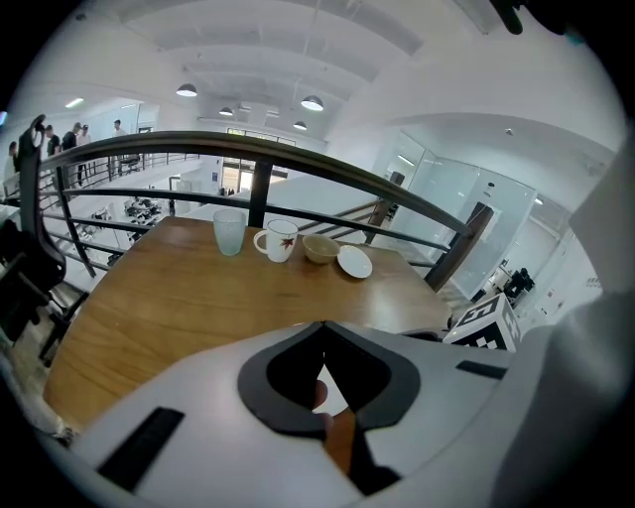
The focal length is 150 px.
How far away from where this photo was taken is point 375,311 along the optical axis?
1.124ft

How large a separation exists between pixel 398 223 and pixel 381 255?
148.03 inches

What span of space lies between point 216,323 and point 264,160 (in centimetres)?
47.0

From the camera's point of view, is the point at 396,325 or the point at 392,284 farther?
the point at 392,284

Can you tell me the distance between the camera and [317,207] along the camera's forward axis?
1953 mm

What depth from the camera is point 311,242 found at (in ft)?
1.48

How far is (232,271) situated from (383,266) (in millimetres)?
490

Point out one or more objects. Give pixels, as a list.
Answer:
- plate (327,390)

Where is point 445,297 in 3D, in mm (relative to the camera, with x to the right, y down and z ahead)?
(2316, 827, 2228)

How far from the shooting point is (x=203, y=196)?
1.437 ft

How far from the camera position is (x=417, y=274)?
0.57 m

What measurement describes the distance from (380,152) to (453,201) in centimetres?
206.0

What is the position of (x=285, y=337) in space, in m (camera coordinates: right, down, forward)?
(-0.021, 0.051, 0.082)

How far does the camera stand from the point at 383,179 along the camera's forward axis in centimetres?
54.9

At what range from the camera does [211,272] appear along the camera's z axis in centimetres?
28.6

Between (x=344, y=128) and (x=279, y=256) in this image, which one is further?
(x=344, y=128)

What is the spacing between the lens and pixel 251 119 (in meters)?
3.37

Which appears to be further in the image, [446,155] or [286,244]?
[446,155]
